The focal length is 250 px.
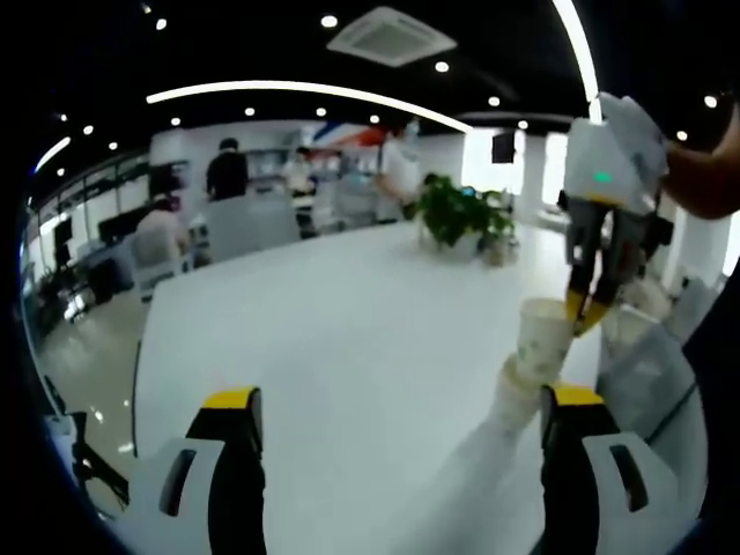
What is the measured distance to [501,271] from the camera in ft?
2.662

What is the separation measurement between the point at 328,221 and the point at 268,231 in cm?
173.4

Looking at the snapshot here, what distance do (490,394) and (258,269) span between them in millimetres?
792

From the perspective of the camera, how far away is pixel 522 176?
4675mm

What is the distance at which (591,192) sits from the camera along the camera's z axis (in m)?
0.112

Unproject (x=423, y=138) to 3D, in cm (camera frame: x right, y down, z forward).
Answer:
(81.0, -405.9, 594.8)

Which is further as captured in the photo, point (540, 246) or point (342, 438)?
point (540, 246)

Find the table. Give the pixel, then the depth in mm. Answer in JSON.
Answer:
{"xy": [348, 335], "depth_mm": 468}

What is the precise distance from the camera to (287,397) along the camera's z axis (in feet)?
1.033

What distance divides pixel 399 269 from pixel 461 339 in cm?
37.7

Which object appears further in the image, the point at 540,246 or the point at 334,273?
the point at 540,246

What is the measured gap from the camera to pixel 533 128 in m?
4.033

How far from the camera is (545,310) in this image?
21.5cm

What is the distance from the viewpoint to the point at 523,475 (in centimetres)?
19.9

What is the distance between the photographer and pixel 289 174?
3462 mm

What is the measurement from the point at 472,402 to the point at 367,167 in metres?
5.786

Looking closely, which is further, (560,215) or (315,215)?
(560,215)

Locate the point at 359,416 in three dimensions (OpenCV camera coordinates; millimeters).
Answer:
(-48, 178, 297)
